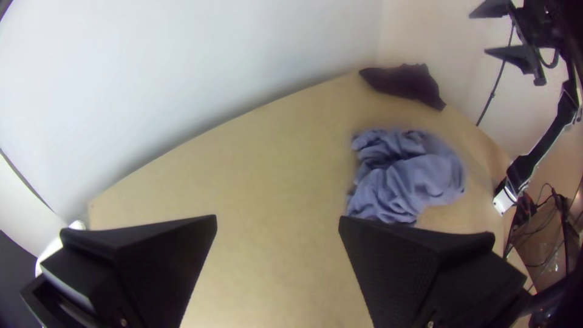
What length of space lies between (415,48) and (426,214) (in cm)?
100.7

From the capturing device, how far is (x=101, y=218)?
1.276ft

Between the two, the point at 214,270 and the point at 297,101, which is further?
the point at 297,101

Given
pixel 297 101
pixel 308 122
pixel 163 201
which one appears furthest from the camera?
pixel 297 101

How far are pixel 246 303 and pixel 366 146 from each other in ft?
1.248

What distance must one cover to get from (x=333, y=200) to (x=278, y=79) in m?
0.585

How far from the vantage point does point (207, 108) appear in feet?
2.285

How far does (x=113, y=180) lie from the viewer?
2.031 ft

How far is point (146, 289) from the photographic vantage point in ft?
0.155

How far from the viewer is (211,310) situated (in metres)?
0.270

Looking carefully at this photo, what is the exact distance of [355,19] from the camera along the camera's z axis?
30.07 inches

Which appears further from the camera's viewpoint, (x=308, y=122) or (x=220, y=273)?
(x=308, y=122)

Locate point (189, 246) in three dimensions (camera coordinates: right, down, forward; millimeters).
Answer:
(-36, 32, 77)

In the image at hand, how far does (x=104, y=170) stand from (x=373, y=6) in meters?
1.414

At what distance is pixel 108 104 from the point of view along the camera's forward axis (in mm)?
469

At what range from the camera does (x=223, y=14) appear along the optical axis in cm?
49.8

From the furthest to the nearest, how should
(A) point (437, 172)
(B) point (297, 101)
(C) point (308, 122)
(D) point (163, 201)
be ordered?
(B) point (297, 101) > (C) point (308, 122) > (D) point (163, 201) > (A) point (437, 172)

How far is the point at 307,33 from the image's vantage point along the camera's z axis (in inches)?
27.62

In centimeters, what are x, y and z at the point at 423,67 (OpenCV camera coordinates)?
(54.9, -37.8, 57.4)

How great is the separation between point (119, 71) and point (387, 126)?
2.556 ft

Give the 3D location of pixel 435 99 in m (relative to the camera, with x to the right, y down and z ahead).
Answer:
(0.531, -0.230, 0.527)

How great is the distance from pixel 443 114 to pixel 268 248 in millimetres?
695

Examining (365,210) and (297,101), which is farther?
(297,101)
